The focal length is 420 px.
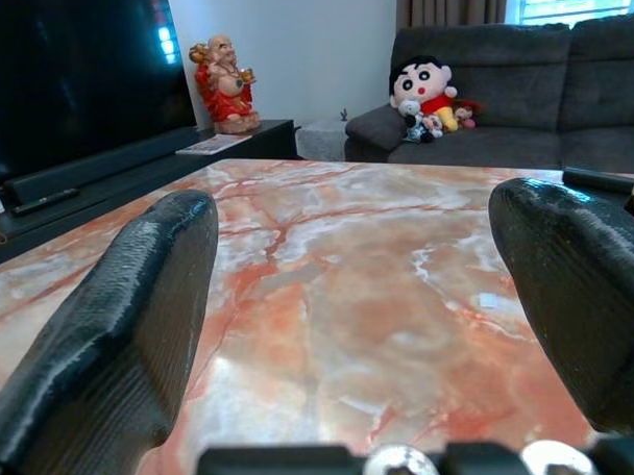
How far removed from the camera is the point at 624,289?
0.06m

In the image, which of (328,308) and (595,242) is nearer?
(595,242)

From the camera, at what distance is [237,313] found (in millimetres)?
393

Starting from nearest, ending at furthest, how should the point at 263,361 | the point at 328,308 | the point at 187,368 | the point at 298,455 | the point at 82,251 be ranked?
1. the point at 298,455
2. the point at 187,368
3. the point at 263,361
4. the point at 328,308
5. the point at 82,251

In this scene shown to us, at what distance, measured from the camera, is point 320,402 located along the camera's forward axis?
289mm

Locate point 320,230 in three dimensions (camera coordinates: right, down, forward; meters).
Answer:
(0.004, -0.008, 0.533)

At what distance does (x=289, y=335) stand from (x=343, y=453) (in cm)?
30.8

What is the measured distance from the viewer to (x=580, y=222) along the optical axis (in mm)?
71

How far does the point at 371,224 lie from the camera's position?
1.747 feet

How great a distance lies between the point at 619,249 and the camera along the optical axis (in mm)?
64

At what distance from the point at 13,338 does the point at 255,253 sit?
0.25 m

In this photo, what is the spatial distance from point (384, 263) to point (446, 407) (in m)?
0.19

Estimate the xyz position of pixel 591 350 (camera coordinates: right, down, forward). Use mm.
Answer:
(45, 19, 70)

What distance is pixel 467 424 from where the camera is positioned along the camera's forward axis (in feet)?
0.86

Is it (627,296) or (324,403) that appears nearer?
(627,296)

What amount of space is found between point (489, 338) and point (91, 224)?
0.58 m

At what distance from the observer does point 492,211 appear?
10.1 cm

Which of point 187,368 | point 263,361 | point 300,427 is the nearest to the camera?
point 187,368

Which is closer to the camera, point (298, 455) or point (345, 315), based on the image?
point (298, 455)

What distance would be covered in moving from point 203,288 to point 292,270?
14.33 inches

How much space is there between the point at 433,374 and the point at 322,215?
1.029ft

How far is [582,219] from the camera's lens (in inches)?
2.83

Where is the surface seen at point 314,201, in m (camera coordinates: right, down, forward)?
(-0.005, -0.053, 0.630)
